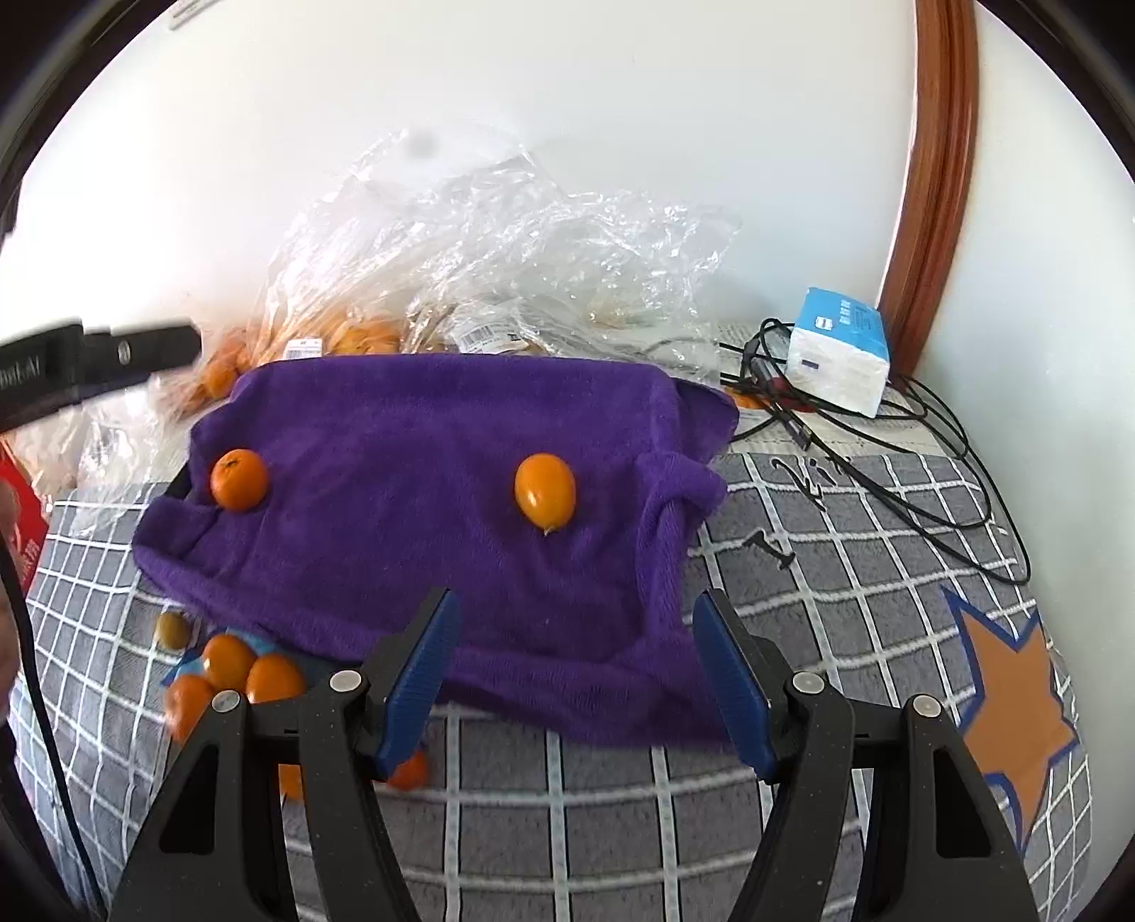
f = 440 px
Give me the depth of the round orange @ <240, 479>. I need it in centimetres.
Maybe 21.5 centimetres.
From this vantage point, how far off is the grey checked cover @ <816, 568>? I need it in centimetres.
The depth is 20.8 centimetres.
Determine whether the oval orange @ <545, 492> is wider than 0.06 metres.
no
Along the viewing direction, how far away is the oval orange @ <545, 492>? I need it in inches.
The camera is 8.5 inches from the oval orange @ <545, 492>.
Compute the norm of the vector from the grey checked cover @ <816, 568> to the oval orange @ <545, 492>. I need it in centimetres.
Straight line: 15.1 centimetres.
